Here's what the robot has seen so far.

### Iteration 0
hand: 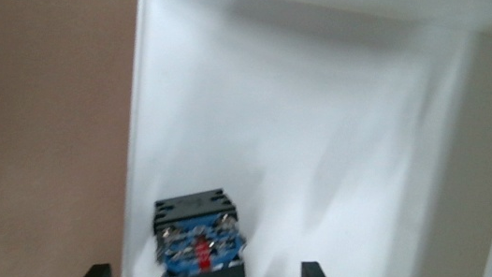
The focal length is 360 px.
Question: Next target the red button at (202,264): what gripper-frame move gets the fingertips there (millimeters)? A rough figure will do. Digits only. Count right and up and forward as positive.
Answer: 0, 13, -19


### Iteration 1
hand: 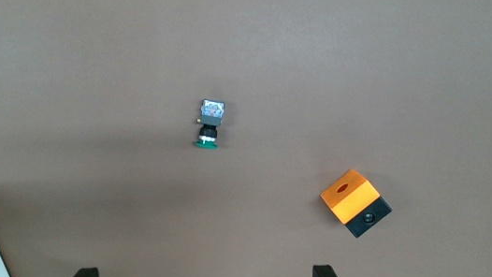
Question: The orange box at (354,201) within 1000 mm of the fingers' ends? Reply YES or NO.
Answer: YES

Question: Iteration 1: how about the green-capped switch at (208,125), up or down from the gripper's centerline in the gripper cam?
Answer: up

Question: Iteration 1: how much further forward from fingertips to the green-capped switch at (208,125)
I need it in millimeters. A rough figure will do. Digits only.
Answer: 434

